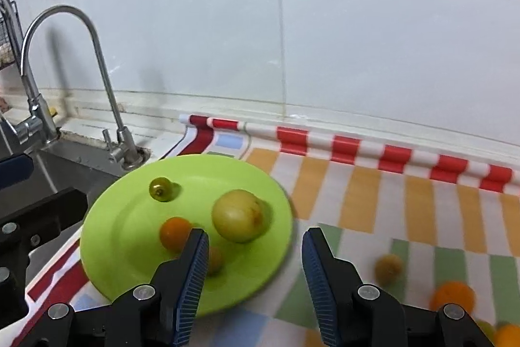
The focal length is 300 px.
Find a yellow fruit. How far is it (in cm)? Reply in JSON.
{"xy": [239, 212], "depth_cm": 25.7}
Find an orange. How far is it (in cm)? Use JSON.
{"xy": [458, 293], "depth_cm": 17.5}
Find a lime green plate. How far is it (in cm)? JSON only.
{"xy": [120, 250], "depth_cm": 26.9}
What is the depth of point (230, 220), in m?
0.258
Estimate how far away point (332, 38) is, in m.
0.315
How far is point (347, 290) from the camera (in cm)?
8.0
